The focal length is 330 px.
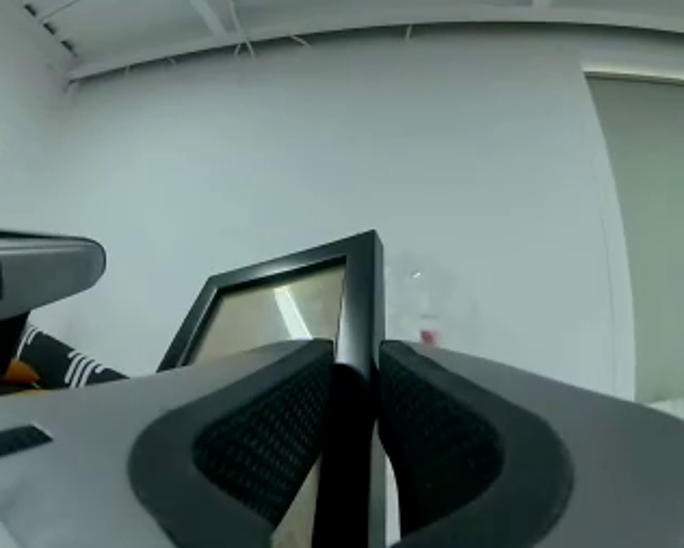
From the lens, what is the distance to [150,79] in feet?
6.676

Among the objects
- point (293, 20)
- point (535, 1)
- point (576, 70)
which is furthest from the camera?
point (293, 20)

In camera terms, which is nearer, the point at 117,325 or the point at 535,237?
the point at 535,237

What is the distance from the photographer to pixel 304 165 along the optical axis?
1524 millimetres

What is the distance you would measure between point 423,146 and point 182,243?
1.308 m

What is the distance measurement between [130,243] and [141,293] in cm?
32.2

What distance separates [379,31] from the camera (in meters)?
1.566

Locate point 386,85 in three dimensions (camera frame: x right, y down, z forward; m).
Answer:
(0.229, -0.959, 1.482)

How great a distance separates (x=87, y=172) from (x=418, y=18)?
8.138ft

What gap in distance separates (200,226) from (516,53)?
192.1 cm

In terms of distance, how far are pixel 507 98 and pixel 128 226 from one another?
7.255ft

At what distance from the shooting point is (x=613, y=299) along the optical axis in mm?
1080

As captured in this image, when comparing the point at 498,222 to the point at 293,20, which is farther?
the point at 293,20

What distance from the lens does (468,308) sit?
1228 mm

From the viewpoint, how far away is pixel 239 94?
1.744m

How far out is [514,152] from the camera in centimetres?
126.4

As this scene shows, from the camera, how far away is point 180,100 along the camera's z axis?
1875 mm

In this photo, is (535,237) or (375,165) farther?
(375,165)

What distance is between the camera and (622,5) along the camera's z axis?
3.268 feet

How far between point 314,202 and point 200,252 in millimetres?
642

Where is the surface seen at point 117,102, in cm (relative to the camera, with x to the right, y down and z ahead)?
(-181.6, -123.9, 207.0)

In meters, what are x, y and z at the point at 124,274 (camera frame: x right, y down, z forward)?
(-1.227, 0.055, 1.714)

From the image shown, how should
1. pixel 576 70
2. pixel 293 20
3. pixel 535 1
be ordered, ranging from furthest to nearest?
pixel 293 20 > pixel 576 70 > pixel 535 1
